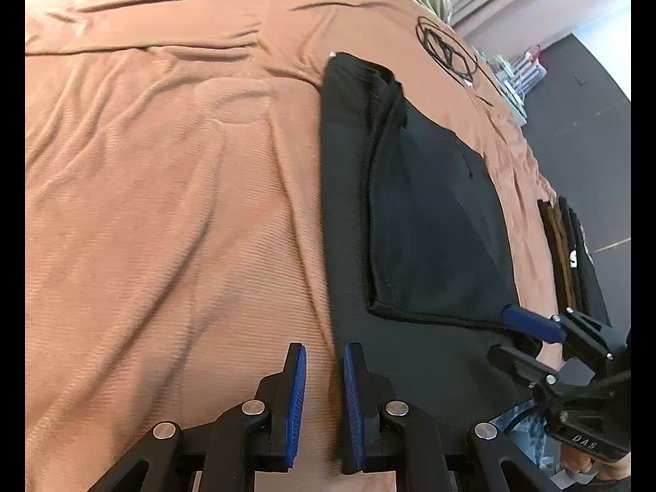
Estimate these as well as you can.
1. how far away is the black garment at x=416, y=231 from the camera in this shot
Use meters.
0.189
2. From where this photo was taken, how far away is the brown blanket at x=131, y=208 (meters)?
0.115
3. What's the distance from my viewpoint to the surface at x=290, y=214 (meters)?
0.158
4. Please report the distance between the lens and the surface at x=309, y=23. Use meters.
0.280
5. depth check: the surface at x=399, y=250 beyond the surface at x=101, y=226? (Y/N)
Y.
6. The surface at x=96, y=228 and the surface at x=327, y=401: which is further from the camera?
surface at x=327, y=401
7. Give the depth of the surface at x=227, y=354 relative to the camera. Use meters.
0.115
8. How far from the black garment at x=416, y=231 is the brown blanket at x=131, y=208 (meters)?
0.169
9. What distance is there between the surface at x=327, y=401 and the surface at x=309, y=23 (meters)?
0.382
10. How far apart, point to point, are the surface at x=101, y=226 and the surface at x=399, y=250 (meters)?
0.164
